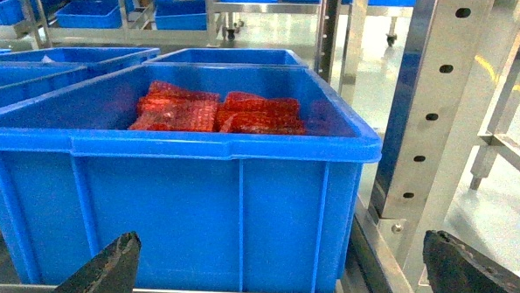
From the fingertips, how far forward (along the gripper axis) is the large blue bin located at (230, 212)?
About 6.3 in
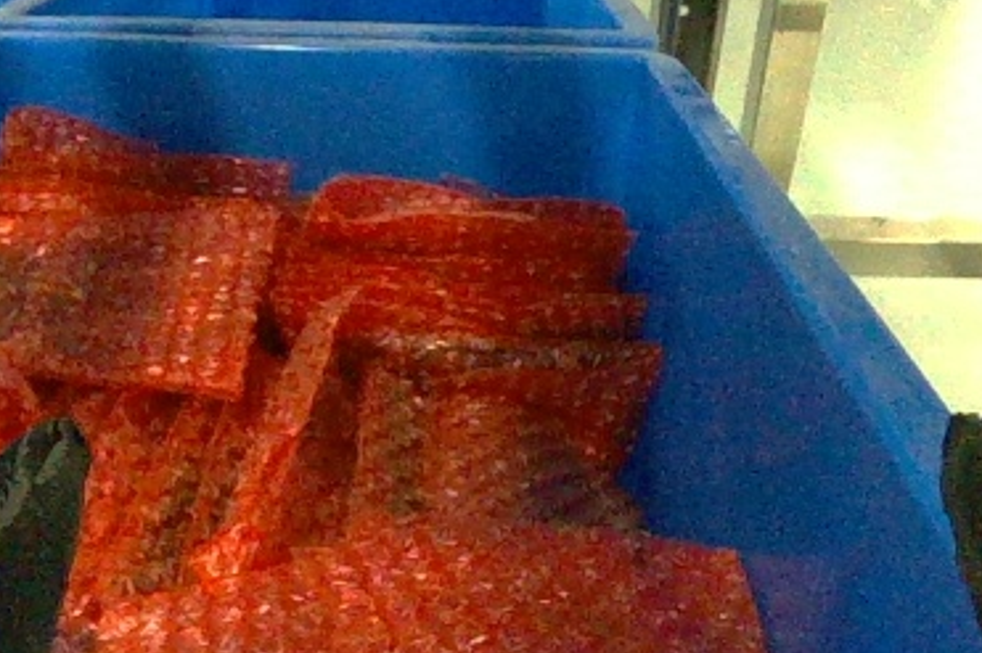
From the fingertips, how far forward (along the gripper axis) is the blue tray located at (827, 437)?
About 4.0 in
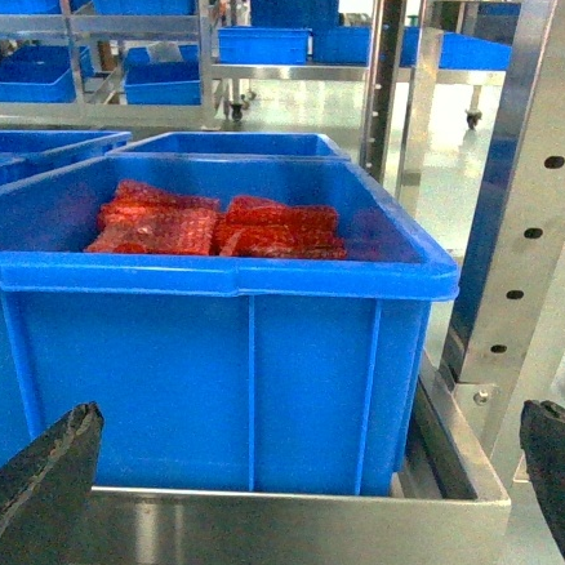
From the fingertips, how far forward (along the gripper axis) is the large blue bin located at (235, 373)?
About 6.3 in
